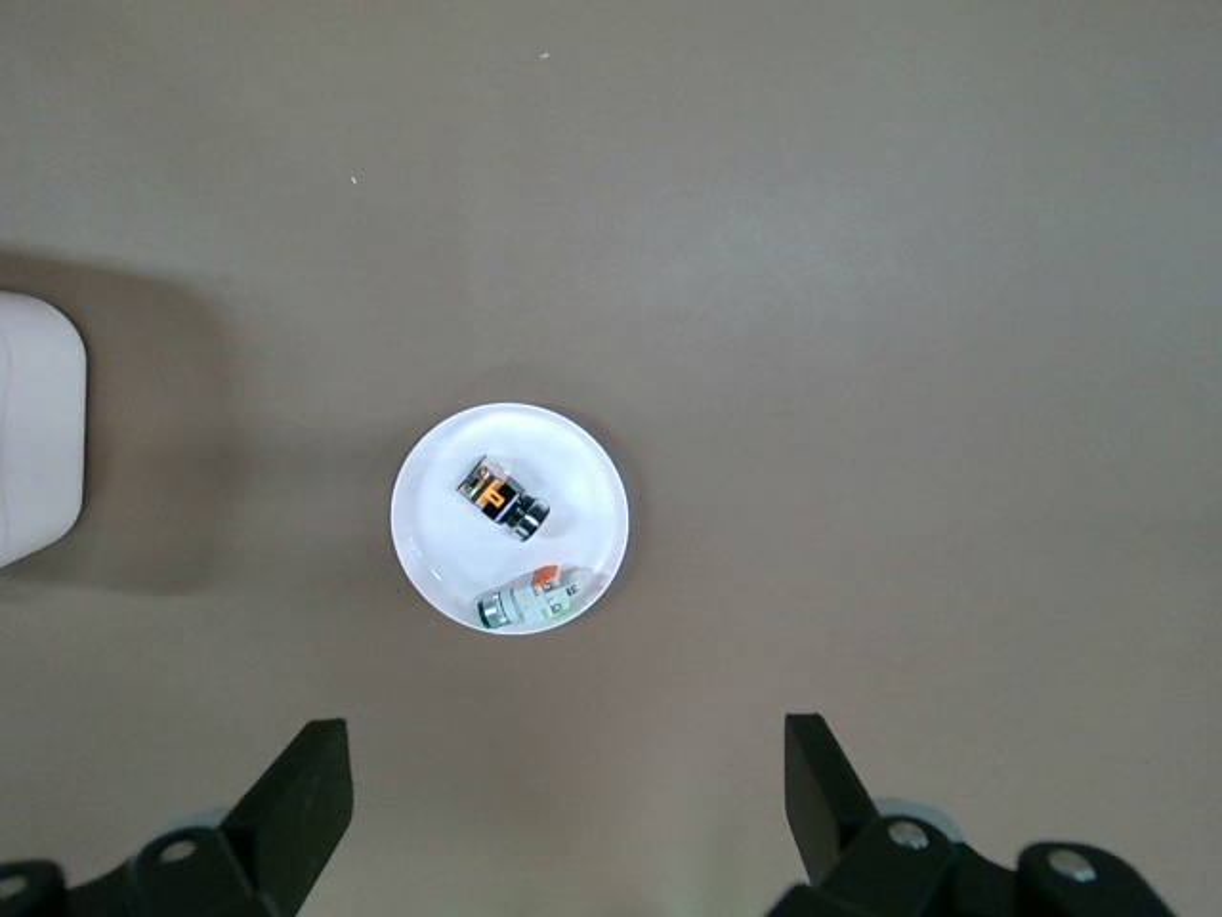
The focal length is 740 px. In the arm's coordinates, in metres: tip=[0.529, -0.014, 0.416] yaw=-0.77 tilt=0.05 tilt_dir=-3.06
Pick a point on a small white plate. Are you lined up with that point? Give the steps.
Small white plate: at (455, 554)
Where the gripper would land: (614, 454)
Gap right in the picture ≈ -0.127 m
Gap up in the picture ≈ -0.077 m
Picture right, in the arm's axes = (cos(yaw), sin(yaw)) = (cos(-0.77), sin(-0.77)) = (0.718, -0.696)
Picture up, in the arm's axes = (-sin(yaw), cos(yaw)) = (0.696, 0.718)
Move = gap right * picture right + gap up * picture up = -0.127 * (0.718, -0.696) + (-0.077) * (0.696, 0.718) = (-0.145, 0.033) m
Goal = tip + move = (0.529, -0.014) + (-0.145, 0.033) = (0.384, 0.019) m
Distance to move = sqrt((-0.145)^2 + 0.033^2) = 0.149 m
Lined up (within 0.02 m)? 0.149 >= 0.02, so no
